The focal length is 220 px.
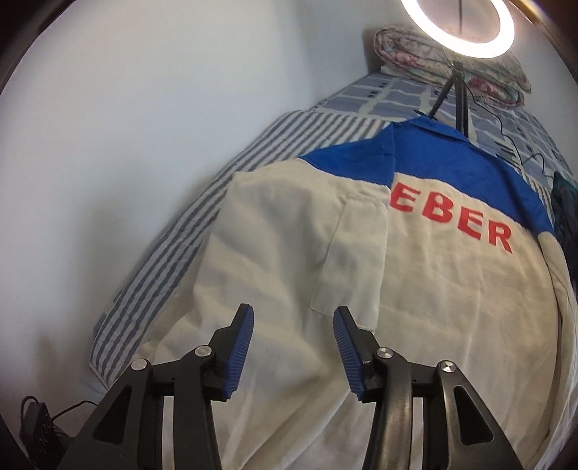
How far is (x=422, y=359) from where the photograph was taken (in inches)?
6.95

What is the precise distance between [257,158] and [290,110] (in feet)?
0.778

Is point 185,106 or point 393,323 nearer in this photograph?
point 393,323

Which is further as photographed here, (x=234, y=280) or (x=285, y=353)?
(x=234, y=280)

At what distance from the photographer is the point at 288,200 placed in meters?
0.266

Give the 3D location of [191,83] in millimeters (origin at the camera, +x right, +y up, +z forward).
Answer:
(-182, 295, 285)

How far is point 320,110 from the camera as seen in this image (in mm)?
579

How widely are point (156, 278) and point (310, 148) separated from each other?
0.383 m

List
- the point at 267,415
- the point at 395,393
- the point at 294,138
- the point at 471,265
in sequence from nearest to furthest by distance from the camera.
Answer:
the point at 395,393 → the point at 267,415 → the point at 471,265 → the point at 294,138

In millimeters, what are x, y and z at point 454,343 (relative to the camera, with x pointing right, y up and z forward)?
(176, -104, 174)

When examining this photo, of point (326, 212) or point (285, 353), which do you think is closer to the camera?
point (285, 353)

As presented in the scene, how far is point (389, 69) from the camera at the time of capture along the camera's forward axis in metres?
0.714

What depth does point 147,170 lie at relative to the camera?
29.9 cm

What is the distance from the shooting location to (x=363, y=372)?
0.070 metres

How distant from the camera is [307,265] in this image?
0.247 meters

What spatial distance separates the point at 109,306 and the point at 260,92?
1.858 feet

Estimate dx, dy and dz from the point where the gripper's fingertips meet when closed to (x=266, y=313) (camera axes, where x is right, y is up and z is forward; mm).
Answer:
(-28, -34, 97)

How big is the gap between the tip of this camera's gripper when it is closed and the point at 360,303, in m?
0.107

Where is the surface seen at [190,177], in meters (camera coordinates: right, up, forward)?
(-0.198, 0.136, 0.383)

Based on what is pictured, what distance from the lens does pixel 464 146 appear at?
33.7cm

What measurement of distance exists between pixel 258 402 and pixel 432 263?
247 mm

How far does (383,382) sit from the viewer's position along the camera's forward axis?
0.211 ft

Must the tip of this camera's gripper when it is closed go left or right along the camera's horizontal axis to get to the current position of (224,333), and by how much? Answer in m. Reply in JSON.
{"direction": "left", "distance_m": 0.031}

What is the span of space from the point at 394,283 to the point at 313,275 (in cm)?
9.0

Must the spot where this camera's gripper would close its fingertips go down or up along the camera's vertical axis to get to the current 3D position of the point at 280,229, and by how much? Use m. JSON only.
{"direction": "up", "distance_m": 0.058}

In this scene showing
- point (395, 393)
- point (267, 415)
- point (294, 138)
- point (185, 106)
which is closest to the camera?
point (395, 393)

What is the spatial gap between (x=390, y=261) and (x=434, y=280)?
0.199 feet
